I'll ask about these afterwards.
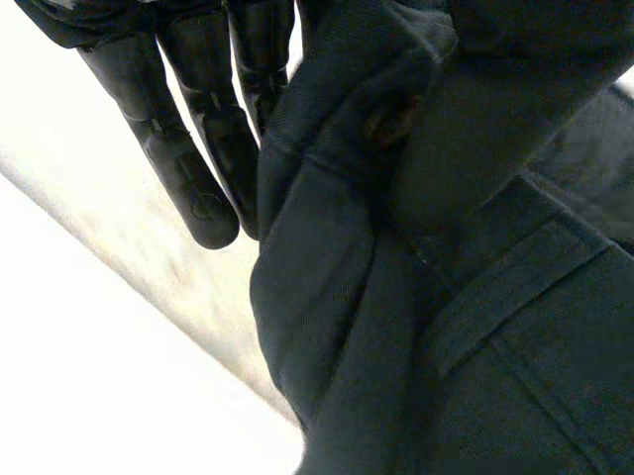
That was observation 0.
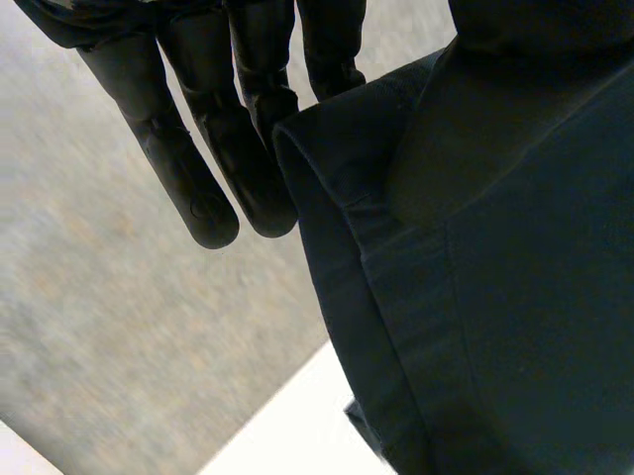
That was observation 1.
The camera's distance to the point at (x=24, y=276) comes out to 60 cm.
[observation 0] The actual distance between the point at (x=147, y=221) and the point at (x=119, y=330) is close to 14 cm.
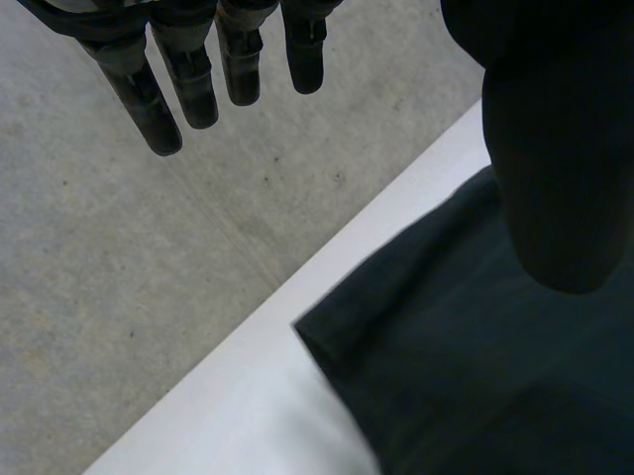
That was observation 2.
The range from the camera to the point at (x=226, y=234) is 62 cm.
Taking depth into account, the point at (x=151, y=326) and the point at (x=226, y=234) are 18 cm apart.
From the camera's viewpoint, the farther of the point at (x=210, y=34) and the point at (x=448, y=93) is the point at (x=448, y=93).
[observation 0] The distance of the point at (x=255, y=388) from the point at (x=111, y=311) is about 20 cm.
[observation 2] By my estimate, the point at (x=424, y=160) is 73 cm from the camera.
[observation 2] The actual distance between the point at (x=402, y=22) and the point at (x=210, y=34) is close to 40 cm.
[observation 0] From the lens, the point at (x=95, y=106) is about 48 cm away.
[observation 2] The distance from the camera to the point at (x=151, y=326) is 57 cm.
